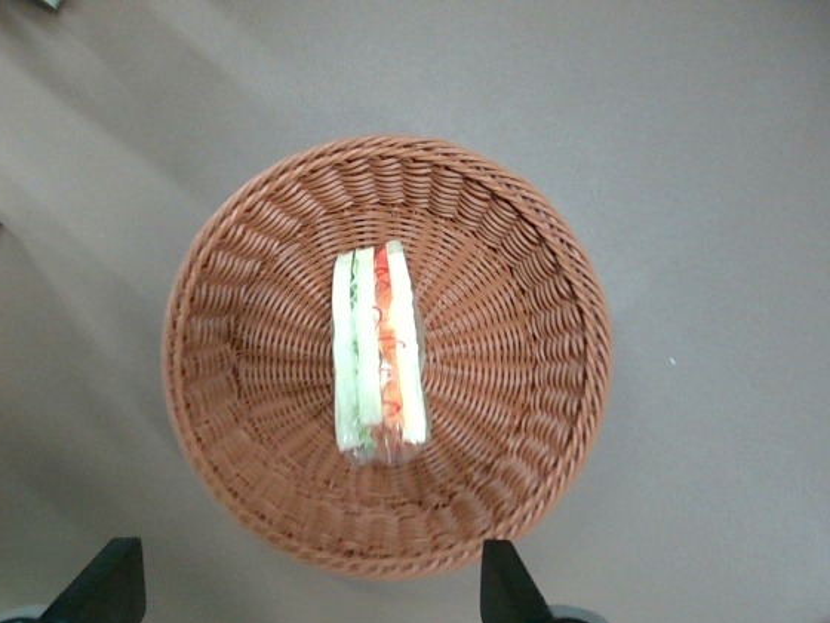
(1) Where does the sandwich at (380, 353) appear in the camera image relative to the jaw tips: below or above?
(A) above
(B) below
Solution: (A) above
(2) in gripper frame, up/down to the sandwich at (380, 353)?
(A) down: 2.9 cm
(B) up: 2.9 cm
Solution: (B) up: 2.9 cm
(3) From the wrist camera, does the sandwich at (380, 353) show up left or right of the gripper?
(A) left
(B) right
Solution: (B) right
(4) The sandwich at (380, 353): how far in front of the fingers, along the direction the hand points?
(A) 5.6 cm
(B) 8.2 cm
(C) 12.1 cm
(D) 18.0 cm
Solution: (D) 18.0 cm
